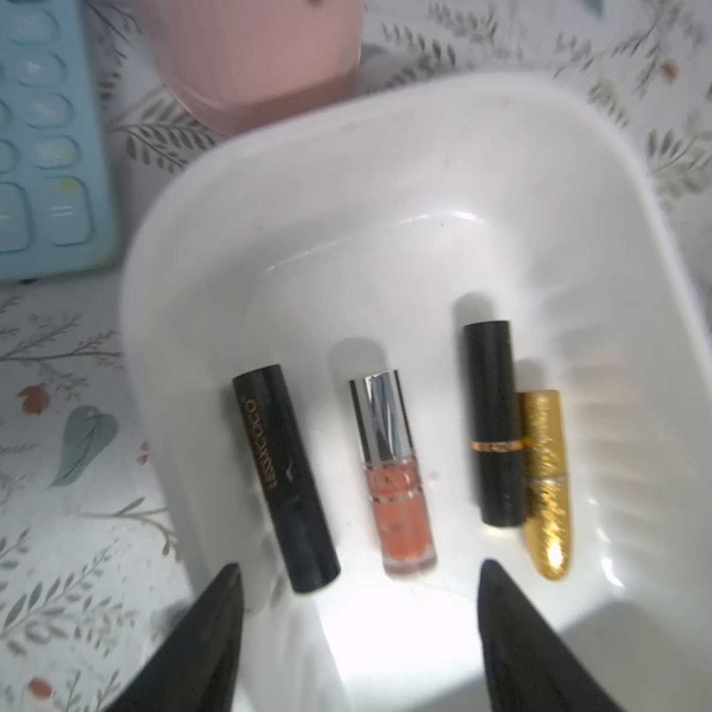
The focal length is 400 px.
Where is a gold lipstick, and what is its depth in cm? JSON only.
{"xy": [545, 453], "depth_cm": 16.0}
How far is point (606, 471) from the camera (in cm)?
17.1
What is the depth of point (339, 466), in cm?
16.8
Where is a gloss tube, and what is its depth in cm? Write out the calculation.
Location: (260, 387)
Edges: (262, 486), (310, 472)
Size in the image = √((310 - 262)² + (486 - 472)²) = 50 px
Physical size ≈ 1.8 cm
Depth = focal length × physical size / size in the image = 400 × 1.8 / 50 = 14.4 cm
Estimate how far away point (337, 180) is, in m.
0.137
